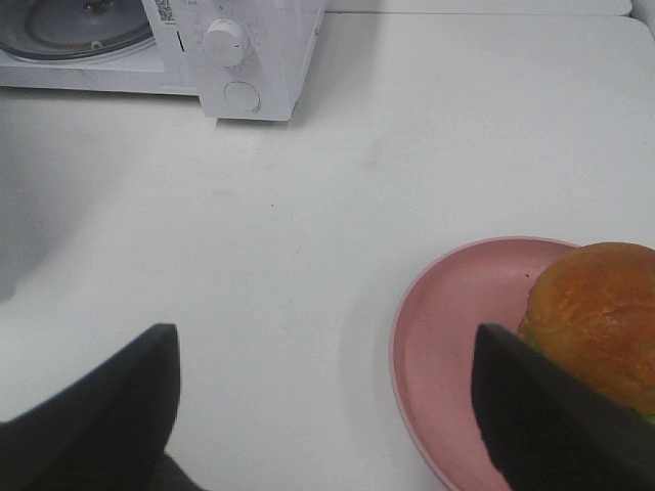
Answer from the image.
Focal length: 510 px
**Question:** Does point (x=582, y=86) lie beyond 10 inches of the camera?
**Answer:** yes

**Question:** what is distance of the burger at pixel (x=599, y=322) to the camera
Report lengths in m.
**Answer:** The burger at pixel (x=599, y=322) sits about 0.277 meters away.

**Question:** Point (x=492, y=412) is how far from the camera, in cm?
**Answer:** That's 10.9 centimeters.

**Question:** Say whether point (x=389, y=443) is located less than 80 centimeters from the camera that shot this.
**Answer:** yes

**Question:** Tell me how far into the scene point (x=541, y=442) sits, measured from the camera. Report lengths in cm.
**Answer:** 9.0 centimeters.

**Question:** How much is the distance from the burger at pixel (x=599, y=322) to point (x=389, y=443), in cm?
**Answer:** approx 14.7 centimeters

